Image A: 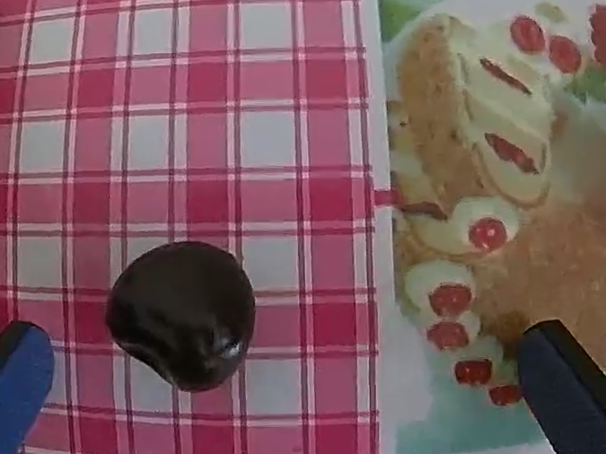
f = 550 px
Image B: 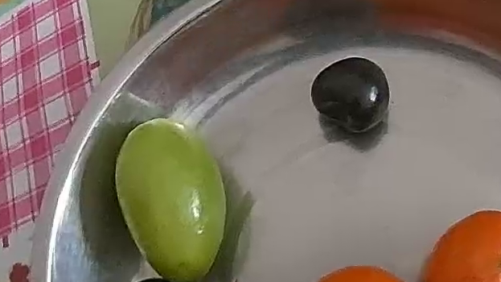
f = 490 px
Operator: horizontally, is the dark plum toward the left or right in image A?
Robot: Left
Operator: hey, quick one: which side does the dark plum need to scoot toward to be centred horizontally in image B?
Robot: Left
